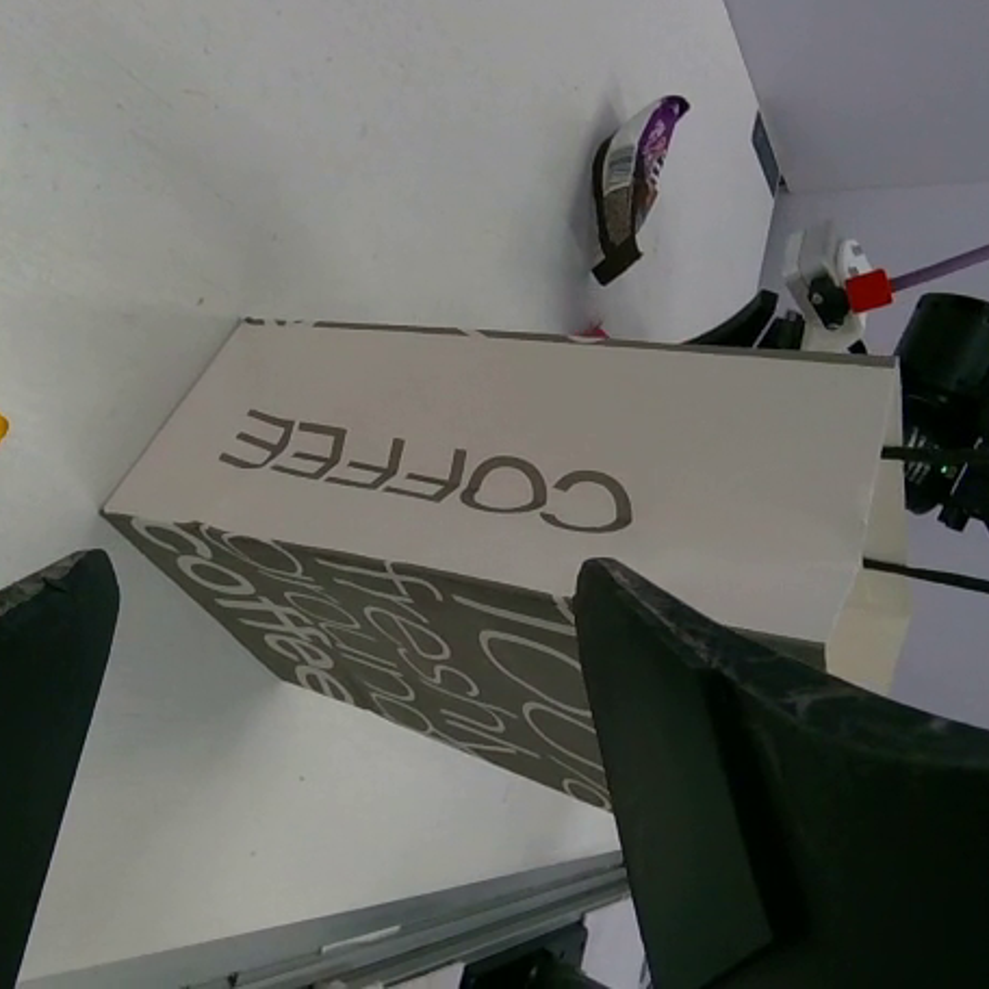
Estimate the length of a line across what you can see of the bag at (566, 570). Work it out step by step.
True size ≈ 25.7 cm
Endpoints: (133, 541), (908, 593)
Size in the image = √((908 − 133)² + (593 − 541)²) = 777 px
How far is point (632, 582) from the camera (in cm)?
12.6
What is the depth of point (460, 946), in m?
0.54
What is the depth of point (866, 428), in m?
0.20
